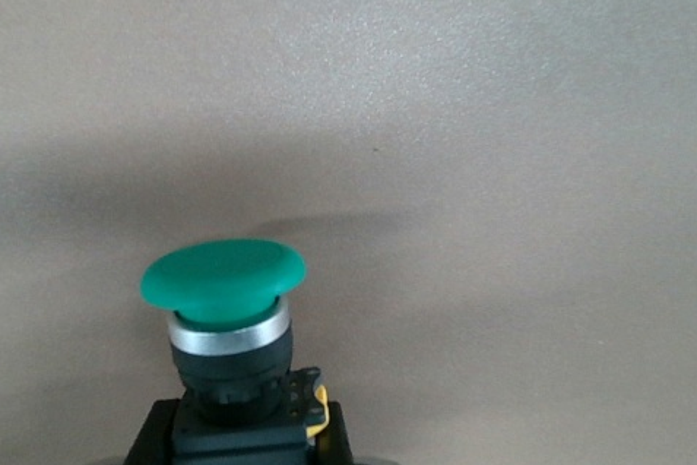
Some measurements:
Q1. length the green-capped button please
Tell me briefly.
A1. Maybe 4 cm.

